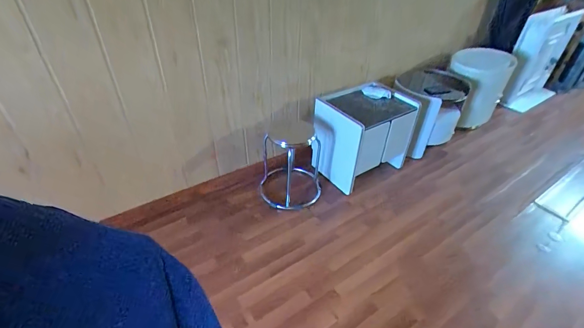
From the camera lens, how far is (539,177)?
2.041m

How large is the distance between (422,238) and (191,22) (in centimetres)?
147.8

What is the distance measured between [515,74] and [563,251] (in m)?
1.376

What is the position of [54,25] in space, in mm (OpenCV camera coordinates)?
(-910, -533, 1201)

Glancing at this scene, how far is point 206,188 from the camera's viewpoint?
179.7 cm

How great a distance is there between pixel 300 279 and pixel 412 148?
1113mm

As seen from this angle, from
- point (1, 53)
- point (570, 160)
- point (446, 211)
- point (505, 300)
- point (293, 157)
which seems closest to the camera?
point (1, 53)

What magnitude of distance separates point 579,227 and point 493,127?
0.948 m

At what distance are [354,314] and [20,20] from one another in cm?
162.2

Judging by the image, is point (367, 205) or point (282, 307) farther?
point (367, 205)

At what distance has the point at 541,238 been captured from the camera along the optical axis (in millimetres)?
1642

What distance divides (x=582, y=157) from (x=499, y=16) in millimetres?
1146

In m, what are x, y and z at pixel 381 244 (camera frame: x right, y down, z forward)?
(0.449, 0.406, 1.566)

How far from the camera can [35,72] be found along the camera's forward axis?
1174 mm

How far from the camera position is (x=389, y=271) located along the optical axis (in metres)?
1.450

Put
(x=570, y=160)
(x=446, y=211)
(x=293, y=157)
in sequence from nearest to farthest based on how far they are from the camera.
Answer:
(x=446, y=211) → (x=293, y=157) → (x=570, y=160)

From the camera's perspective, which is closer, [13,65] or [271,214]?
[13,65]

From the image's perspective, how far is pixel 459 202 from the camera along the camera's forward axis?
171.2cm

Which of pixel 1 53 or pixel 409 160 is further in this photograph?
pixel 409 160

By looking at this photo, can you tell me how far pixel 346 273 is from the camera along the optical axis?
1446mm

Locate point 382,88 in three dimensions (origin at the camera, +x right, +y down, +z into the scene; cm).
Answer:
(53.8, -45.1, 186.7)

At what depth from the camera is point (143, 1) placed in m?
1.227

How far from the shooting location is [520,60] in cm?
230.3
